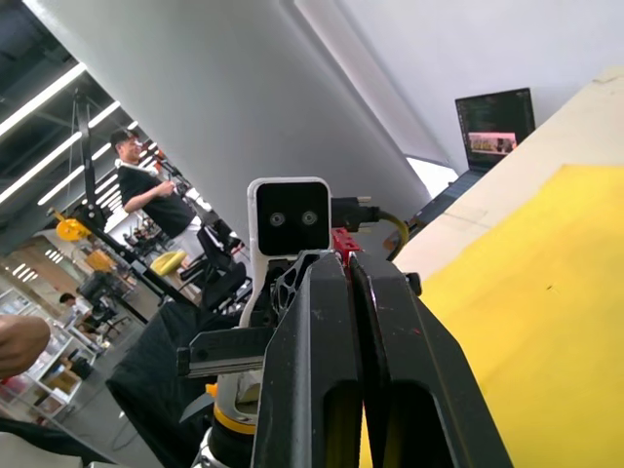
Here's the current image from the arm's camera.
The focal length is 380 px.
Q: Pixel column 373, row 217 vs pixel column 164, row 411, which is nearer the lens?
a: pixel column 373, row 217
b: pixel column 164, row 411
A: a: pixel column 373, row 217
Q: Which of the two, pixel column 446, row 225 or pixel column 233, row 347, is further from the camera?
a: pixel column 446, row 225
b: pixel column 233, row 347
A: a: pixel column 446, row 225
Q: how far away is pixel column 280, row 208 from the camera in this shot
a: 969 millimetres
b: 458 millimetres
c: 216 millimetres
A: c: 216 millimetres
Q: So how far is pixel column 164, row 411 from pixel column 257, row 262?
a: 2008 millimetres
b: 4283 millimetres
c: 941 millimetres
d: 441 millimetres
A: c: 941 millimetres
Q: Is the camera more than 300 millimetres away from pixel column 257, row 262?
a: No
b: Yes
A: a: No
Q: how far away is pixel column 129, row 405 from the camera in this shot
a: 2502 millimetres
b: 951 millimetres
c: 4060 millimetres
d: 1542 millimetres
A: b: 951 millimetres
